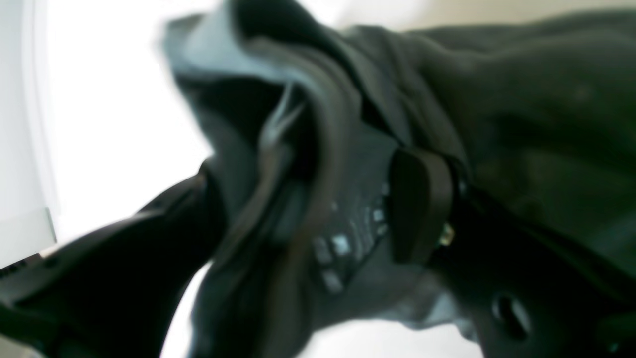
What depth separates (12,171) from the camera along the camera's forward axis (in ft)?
1.40

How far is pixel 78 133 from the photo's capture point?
12.05 inches

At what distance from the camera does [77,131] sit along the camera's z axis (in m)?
0.31

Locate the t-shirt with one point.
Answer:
(307, 163)
